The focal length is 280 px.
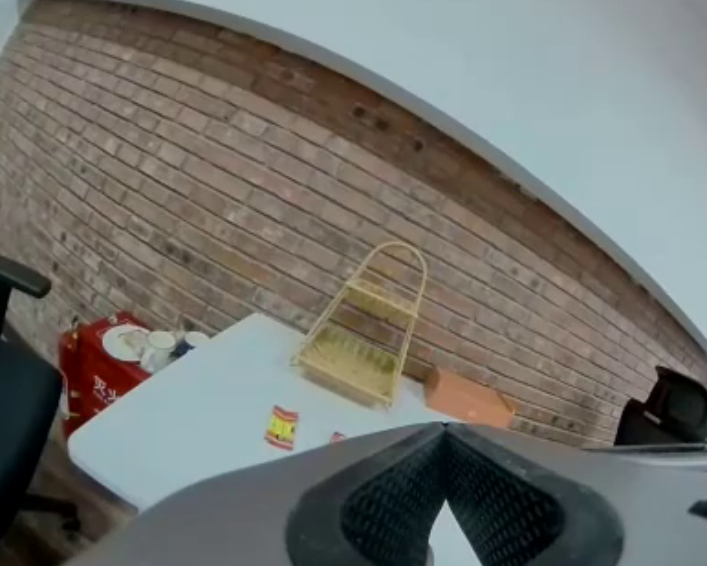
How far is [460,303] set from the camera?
77.0 centimetres

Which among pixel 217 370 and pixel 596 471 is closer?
pixel 596 471

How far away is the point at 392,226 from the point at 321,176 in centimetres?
23.9

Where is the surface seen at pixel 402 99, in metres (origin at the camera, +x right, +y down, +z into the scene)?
(0.101, -0.479, 0.645)

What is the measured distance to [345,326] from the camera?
0.793m

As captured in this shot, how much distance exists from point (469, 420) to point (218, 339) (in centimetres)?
62.4

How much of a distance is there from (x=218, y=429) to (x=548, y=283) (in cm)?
92.7

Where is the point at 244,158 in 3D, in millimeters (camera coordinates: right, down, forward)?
(-317, -343, 762)

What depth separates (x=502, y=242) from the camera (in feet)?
2.439

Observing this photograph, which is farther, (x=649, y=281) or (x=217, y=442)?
(x=649, y=281)

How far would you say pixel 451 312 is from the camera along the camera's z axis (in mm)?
773

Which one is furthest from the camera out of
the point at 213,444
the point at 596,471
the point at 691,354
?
the point at 691,354

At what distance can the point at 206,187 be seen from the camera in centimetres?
77.6

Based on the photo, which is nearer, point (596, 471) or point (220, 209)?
point (596, 471)

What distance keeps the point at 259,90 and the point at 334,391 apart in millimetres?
833

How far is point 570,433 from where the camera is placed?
31.46 inches

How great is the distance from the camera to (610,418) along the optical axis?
0.785m

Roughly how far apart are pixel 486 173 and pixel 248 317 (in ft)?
2.555

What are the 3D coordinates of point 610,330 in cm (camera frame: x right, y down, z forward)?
(96.8, 18.6, 74.8)

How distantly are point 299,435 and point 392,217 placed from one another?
1.895ft

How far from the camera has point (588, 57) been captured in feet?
1.664

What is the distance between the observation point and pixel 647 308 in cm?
72.7

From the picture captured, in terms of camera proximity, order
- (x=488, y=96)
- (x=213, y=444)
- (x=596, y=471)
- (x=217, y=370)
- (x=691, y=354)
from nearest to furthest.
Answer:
(x=596, y=471), (x=213, y=444), (x=217, y=370), (x=488, y=96), (x=691, y=354)
